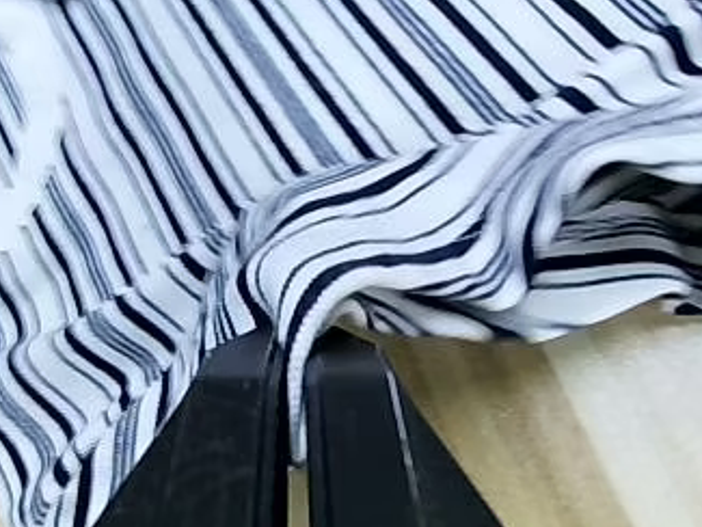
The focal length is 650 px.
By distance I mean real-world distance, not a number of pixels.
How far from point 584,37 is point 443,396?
8.4 centimetres

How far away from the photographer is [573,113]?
141 millimetres

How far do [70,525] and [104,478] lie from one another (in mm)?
14

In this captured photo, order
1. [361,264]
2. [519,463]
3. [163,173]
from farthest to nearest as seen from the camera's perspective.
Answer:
[163,173], [519,463], [361,264]

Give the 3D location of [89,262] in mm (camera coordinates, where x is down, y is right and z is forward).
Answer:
(0, -72, 177)

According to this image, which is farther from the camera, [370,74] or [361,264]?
[370,74]

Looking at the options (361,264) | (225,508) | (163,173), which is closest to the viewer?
(225,508)

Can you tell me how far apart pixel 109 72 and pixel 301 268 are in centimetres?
13.2

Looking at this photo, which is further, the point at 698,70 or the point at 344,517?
the point at 698,70

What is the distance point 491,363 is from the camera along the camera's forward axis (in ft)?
0.468

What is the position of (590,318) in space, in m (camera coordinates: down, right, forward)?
(0.010, 0.044, 0.124)

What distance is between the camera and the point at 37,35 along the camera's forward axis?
0.213 metres

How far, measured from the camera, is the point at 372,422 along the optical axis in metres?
0.070

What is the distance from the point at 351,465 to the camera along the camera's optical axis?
0.213 feet

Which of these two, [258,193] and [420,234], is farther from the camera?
[258,193]

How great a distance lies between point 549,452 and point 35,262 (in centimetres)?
14.3

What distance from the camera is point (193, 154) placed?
0.178 m

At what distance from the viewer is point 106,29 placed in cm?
20.4

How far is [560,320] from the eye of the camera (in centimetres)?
12.4

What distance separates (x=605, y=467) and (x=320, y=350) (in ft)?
0.251

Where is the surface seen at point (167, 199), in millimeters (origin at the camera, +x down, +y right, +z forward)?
(-17, -50, 177)

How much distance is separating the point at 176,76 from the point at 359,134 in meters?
0.063

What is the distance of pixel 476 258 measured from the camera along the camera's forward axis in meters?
0.112
